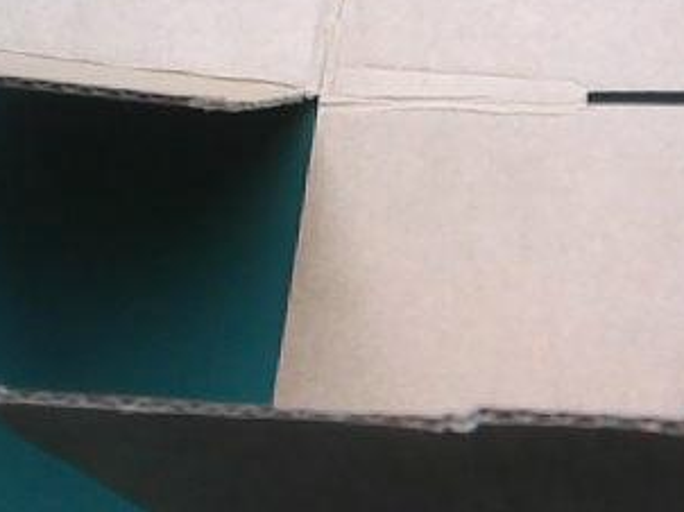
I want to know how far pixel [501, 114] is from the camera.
The photo places pixel [501, 114] at a depth of 23.9cm.
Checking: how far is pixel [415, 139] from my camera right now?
The camera is separated from pixel [415, 139] by 24.4cm.
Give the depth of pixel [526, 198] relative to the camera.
Pixel [526, 198] appears at a camera distance of 23.1cm.
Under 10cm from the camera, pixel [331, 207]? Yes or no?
No.
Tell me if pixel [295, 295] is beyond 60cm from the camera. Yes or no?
No.
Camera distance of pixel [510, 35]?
The depth at pixel [510, 35] is 24.5cm.
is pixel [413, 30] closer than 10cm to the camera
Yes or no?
No.
